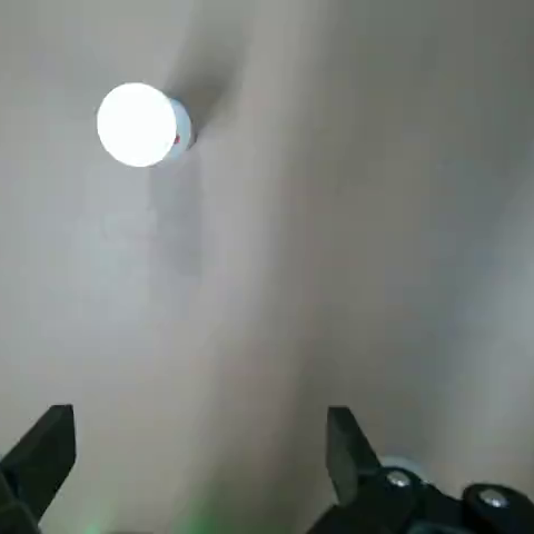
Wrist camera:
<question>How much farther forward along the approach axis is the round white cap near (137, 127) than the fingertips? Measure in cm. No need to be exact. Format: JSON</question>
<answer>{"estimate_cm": 18}</answer>
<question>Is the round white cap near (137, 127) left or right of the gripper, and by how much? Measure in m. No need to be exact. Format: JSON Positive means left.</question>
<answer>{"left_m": 0.06}</answer>
